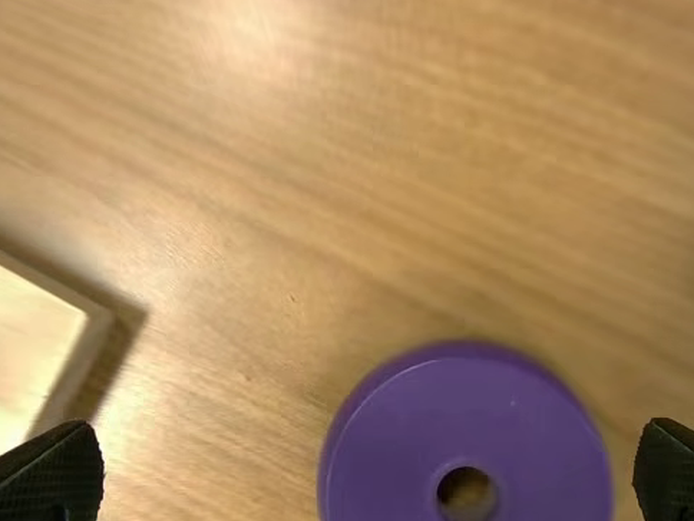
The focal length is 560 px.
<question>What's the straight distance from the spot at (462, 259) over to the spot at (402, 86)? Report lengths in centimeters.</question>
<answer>5.5 centimeters</answer>
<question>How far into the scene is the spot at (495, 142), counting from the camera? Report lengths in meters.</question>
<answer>0.164 meters</answer>
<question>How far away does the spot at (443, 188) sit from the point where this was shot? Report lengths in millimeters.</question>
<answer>165 millimeters</answer>
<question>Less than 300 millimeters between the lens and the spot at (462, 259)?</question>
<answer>Yes</answer>
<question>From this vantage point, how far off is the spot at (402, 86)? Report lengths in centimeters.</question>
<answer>16.7 centimeters</answer>
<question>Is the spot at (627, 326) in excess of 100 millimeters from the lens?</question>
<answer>Yes</answer>
